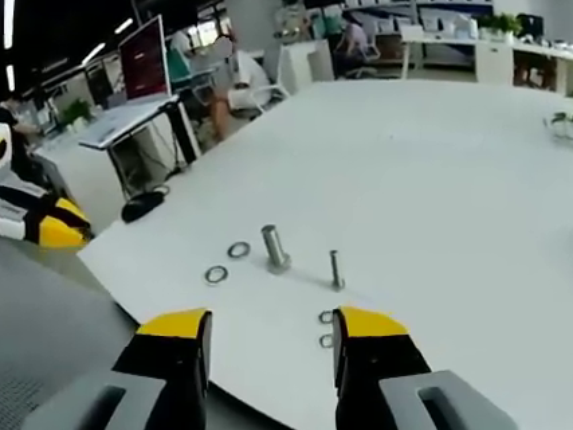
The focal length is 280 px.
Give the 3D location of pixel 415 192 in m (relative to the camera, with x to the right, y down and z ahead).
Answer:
(0.215, -0.033, 0.439)

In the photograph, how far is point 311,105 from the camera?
949mm

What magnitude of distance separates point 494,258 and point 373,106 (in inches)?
25.72

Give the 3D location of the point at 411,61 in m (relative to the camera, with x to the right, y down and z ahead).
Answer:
(2.248, -2.594, 4.087)

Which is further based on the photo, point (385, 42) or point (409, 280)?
point (385, 42)

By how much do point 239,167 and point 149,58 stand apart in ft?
1.466

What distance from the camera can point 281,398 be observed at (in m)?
0.235

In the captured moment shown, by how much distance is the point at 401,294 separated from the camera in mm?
300

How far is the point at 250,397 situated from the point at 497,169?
0.536 meters

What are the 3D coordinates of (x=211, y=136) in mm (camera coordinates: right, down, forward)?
(-807, -845, 2912)

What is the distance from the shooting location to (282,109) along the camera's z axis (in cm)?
97.6

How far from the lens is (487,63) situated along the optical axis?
1.970 meters

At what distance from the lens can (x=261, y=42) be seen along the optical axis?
4949 mm

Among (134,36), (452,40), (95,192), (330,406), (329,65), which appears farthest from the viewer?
(329,65)

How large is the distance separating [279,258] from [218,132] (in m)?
2.583

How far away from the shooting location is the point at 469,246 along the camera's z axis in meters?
0.322

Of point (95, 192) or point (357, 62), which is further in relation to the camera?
point (357, 62)

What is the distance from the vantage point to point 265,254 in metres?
0.407

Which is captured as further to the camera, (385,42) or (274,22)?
(274,22)

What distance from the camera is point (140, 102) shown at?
0.797 m

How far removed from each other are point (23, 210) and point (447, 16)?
577.6cm

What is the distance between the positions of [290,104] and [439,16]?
16.084 feet

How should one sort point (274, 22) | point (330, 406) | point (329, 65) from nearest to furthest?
1. point (330, 406)
2. point (329, 65)
3. point (274, 22)
